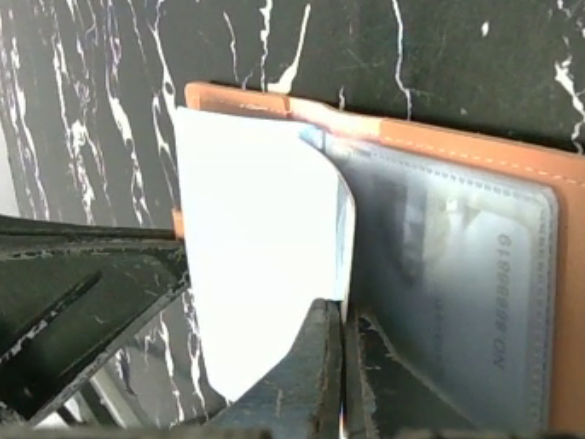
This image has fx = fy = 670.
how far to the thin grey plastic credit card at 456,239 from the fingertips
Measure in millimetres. 35 millimetres
